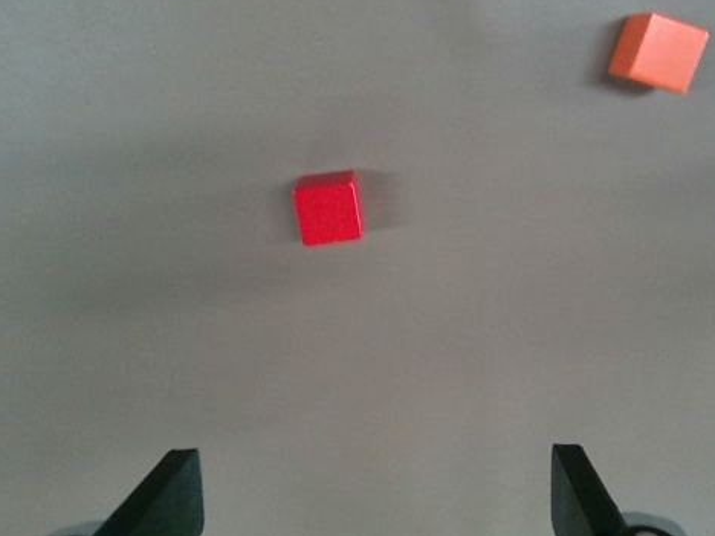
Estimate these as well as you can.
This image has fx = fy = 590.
Query: Scanning the photo from the right edge inward, does the orange cube at <659, 48> show up later than the red block at <326, 197>?
Result: no
Query: With a gradient filter shading the lower part of the frame, which of the red block at <326, 197> or the orange cube at <659, 48> receives heavier shading?
Result: the red block
Query: If a bug swapped left and right in a detector, which object would it wrongly call the right one, the orange cube at <659, 48> or the red block at <326, 197>?
Result: the red block
